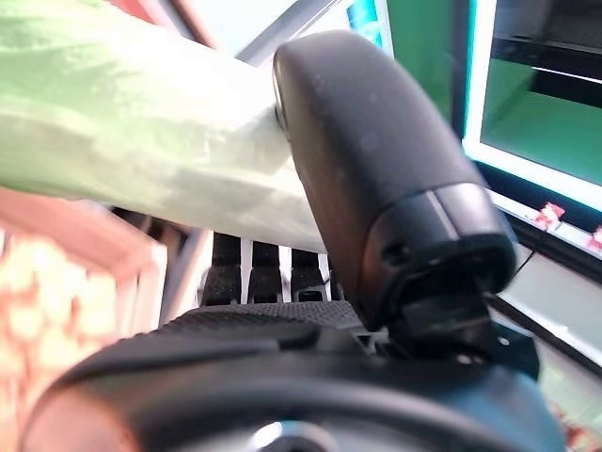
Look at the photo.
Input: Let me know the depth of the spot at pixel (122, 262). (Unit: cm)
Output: 49.0
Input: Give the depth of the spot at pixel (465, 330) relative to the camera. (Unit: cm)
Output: 5.4
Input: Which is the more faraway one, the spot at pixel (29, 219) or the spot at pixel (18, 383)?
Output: spot at pixel (29, 219)
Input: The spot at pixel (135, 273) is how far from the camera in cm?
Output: 48.4
